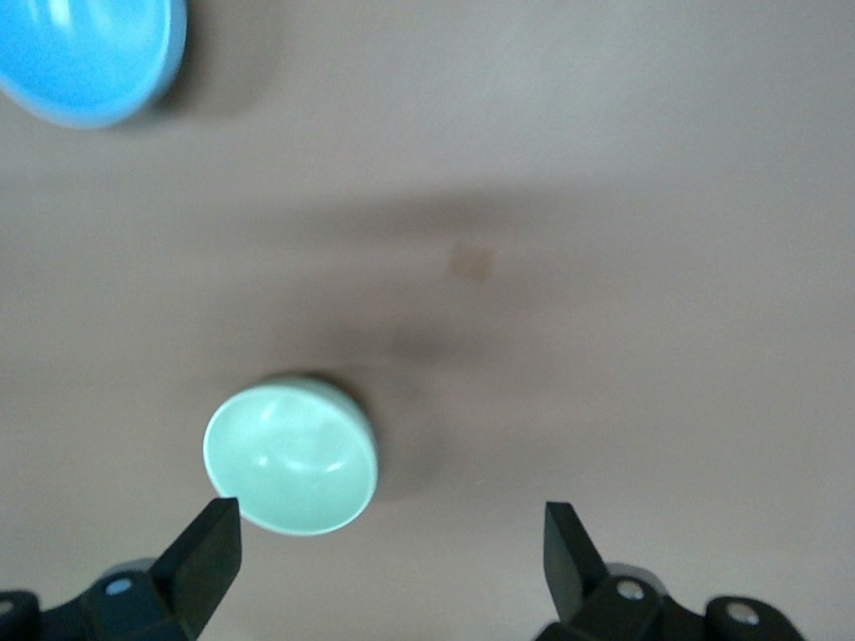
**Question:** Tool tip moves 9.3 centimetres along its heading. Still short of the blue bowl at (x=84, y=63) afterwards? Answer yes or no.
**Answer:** yes

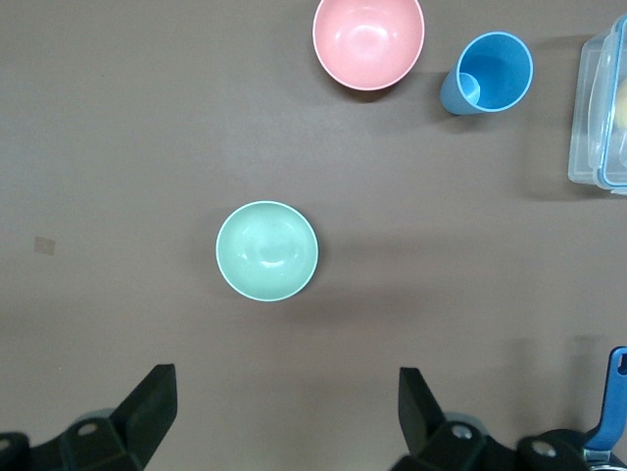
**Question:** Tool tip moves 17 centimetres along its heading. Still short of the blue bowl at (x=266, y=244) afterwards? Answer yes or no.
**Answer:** yes

